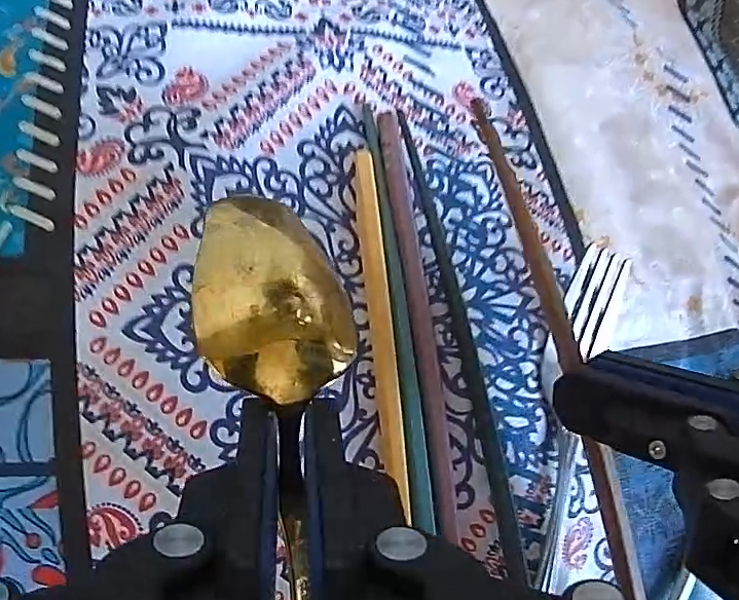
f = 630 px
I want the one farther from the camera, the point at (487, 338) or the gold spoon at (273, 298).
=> The point at (487, 338).
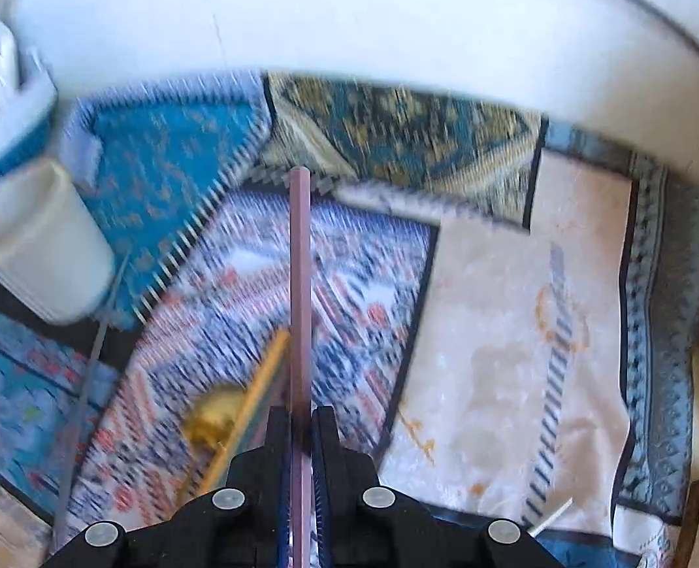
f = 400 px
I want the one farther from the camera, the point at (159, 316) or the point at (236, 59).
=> The point at (236, 59).
